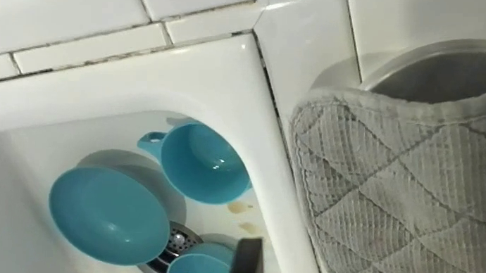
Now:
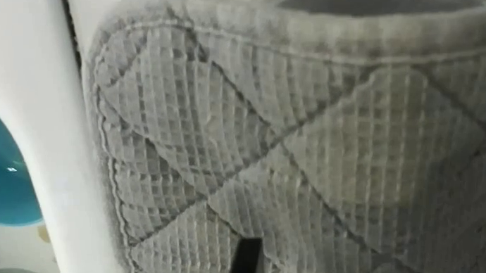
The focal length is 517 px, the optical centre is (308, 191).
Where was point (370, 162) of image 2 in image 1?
[445, 168]
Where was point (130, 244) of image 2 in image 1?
[315, 215]
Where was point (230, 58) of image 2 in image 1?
[368, 120]
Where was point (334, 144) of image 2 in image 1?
[426, 160]
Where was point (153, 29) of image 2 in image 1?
[327, 106]
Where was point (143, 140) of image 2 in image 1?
[321, 159]
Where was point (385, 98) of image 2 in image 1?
[448, 139]
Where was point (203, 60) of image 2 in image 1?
[354, 119]
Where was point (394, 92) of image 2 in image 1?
[452, 136]
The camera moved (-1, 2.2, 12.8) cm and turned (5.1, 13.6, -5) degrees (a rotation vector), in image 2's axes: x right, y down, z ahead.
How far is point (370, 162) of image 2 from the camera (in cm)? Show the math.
In image 1: (445, 168)
Lens distortion: small
Corrected for the turn = (445, 168) rotated by (-5.1, -13.6, 5) degrees = (319, 221)
Parallax in y = 221 - 162 = 59 px
Pixels from centre = 221 - 191 = 30 px
Depth = (focal length * move down - pixels from centre * move ahead) / parallax = (517 * 2.2 - 30 * 12.8) / 59 = (1137.4 - 384) / 59 = 753.4 / 59 = 12.8 cm
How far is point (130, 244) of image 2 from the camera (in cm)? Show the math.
In image 1: (315, 215)
Lens distortion: small
Corrected for the turn = (315, 215) rotated by (-5.1, -13.6, 5) degrees = (186, 258)
Parallax in x = 186 - 130 = 56 px
Pixels from centre = 186 - 308 = -122 px
Depth = (focal length * move right - pixels from centre * move ahead) / parallax = (517 * (-1) - (-122) * 12.8) / 56 = (-517 - (-1561.6)) / 56 = 1044.6 / 56 = 18.7 cm
